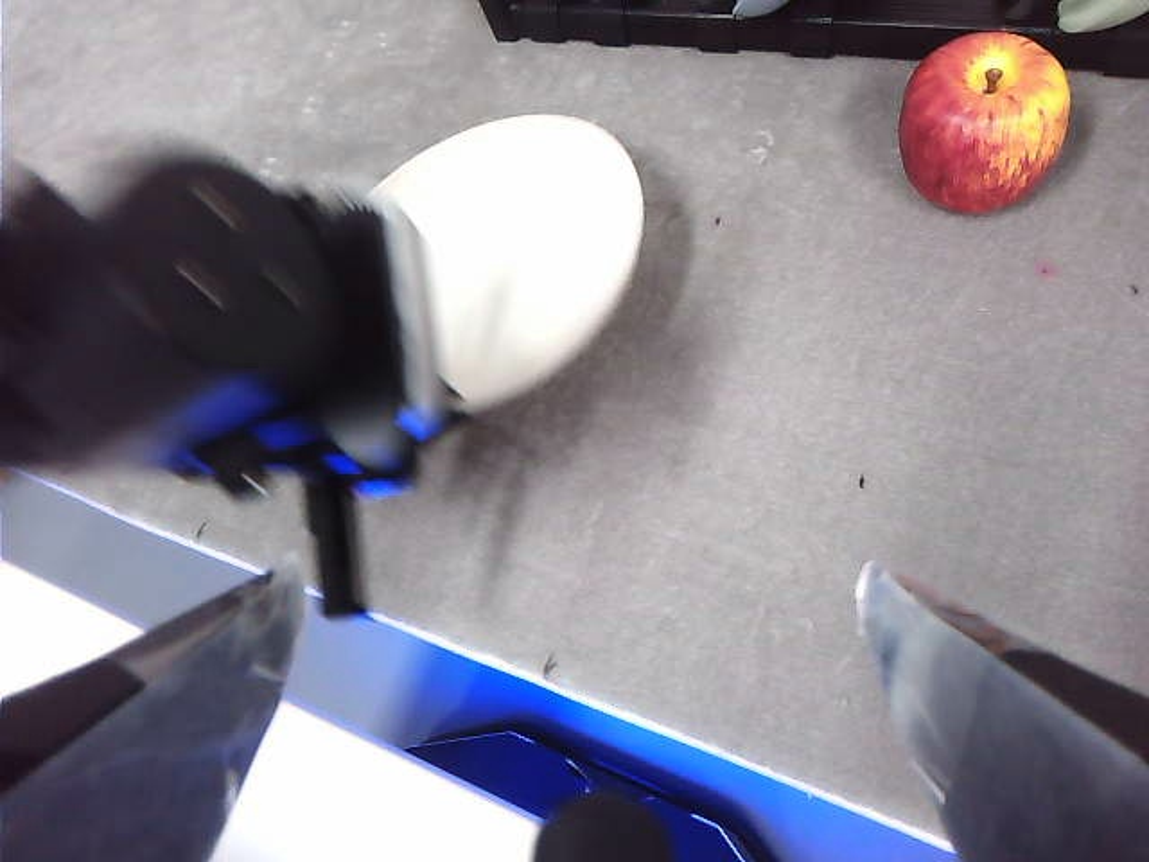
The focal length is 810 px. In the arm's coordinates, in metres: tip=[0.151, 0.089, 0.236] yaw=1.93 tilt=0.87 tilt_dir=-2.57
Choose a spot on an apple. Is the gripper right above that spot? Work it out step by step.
Apple: at (986, 123)
Spot straight below the gripper: (718, 742)
Offset right in the picture ~ 0.134 m
Offset up in the picture ~ 0.235 m
Picture right, in the arm's axes = (cos(yaw), sin(yaw)) = (cos(1.93), sin(1.93)) = (-0.352, 0.936)
Picture up, in the arm's axes = (-sin(yaw), cos(yaw)) = (-0.936, -0.352)
Move = offset right * picture right + offset up * picture up = 0.134 * (-0.352, 0.936) + 0.235 * (-0.936, -0.352) = (-0.267, 0.043) m
Target = tip + move = (0.151, 0.089) + (-0.267, 0.043) = (-0.116, 0.132) m
Distance to move = sqrt((-0.267)**2 + 0.043**2) = 0.270 m
Lined up (within 0.02 m)? 0.270 >= 0.02, so no
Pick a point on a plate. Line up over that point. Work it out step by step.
Plate: at (530, 243)
Spot straight below the gripper: (718, 742)
Offset right in the picture ~ -0.089 m
Offset up in the picture ~ 0.267 m
Picture right, in the arm's axes = (cos(yaw), sin(yaw)) = (cos(1.93), sin(1.93)) = (-0.352, 0.936)
Picture up, in the arm's axes = (-sin(yaw), cos(yaw)) = (-0.936, -0.352)
Move = offset right * picture right + offset up * picture up = -0.089 * (-0.352, 0.936) + 0.267 * (-0.936, -0.352) = (-0.219, -0.177) m
Target = tip + move = (0.151, 0.089) + (-0.219, -0.177) = (-0.068, -0.088) m
Distance to move = sqrt((-0.219)**2 + (-0.177)**2) = 0.282 m
Lined up before the move (within 0.02 m)? 0.282 >= 0.02, so no
